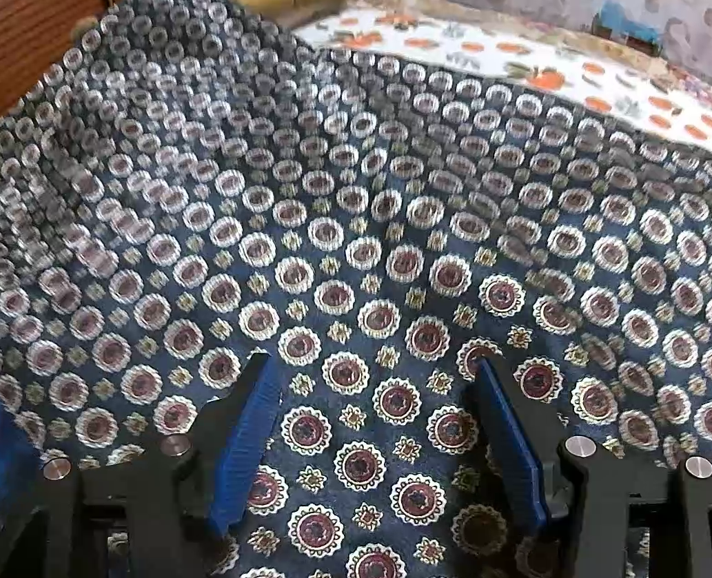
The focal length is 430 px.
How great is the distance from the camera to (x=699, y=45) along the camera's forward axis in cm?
120.9

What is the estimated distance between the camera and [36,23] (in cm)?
63.3

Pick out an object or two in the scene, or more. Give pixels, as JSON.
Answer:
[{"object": "bed", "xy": [588, 76]}]

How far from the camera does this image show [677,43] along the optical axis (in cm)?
126.4

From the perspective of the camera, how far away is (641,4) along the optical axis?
1.242 m

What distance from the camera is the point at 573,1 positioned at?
1389 millimetres

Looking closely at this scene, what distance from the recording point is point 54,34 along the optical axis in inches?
27.22

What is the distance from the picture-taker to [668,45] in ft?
4.251

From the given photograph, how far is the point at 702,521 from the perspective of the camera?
2.08 inches
